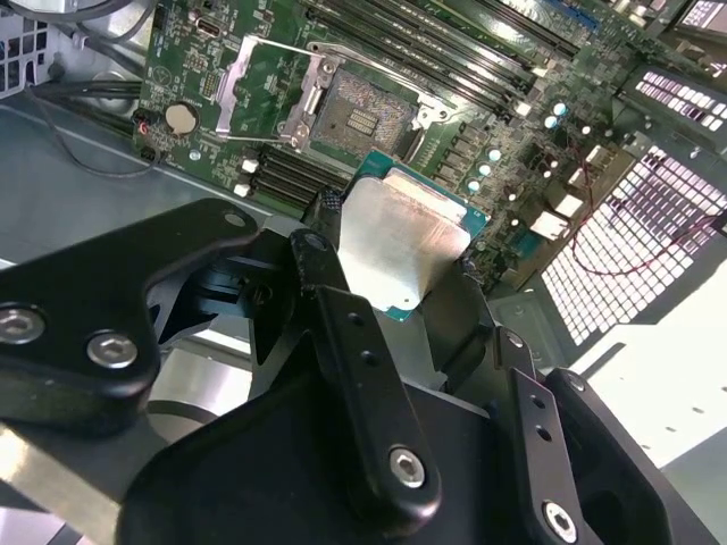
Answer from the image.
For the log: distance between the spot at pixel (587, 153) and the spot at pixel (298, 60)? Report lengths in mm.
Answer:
202 millimeters
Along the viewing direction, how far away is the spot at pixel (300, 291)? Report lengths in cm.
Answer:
9.3 centimeters
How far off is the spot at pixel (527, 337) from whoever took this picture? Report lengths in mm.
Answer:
293 millimeters
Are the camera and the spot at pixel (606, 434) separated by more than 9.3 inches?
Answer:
no
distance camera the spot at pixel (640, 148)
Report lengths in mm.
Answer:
282 millimeters
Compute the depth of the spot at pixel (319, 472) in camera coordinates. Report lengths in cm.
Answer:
6.4 centimeters
